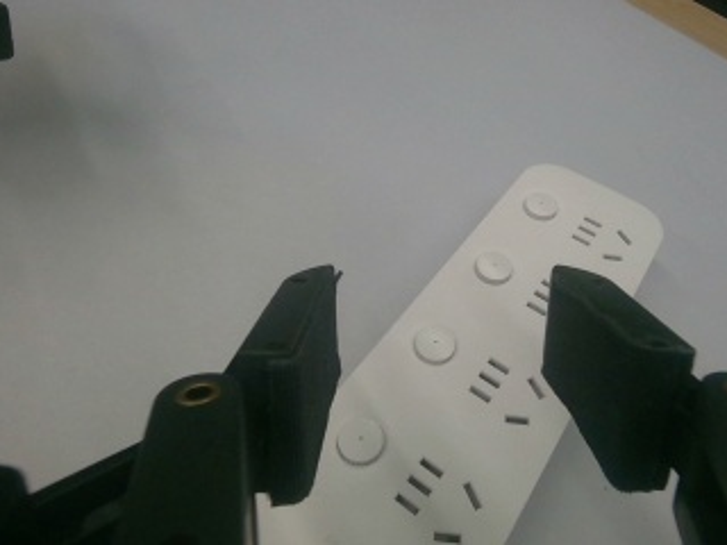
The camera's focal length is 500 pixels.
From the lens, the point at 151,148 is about 28.3 centimeters away.
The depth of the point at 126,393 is 19.8 centimeters.
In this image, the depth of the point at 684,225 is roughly 25.2 centimeters.
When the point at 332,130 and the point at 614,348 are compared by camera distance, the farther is the point at 332,130.
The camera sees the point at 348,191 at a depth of 26.5 centimeters.
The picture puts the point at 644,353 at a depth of 7.0 centimeters.
